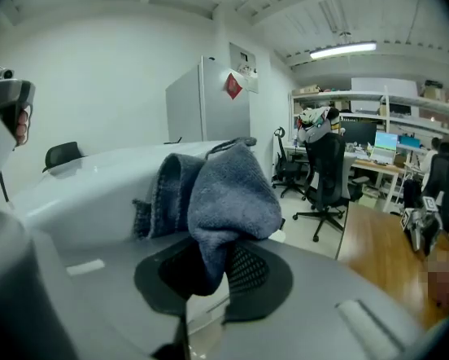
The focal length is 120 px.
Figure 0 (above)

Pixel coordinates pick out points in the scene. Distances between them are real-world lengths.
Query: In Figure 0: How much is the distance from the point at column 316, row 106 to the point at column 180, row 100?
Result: 3.36 m.
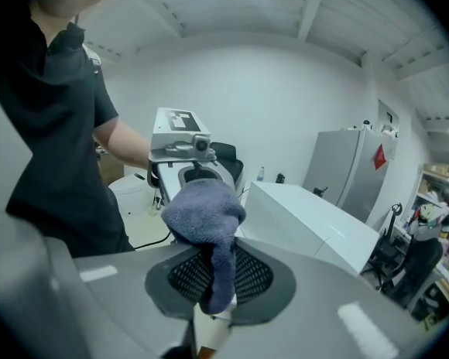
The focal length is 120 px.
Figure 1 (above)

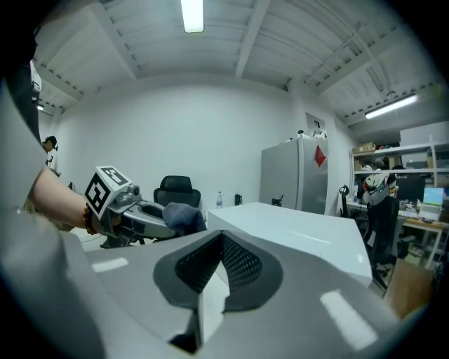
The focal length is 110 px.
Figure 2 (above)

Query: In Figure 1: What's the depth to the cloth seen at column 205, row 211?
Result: 0.09 m.
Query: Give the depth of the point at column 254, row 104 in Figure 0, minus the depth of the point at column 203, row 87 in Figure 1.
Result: 0.18 m.
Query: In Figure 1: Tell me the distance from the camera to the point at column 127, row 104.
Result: 1.49 m.
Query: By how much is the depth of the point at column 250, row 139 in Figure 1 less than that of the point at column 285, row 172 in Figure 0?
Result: 0.57 m.
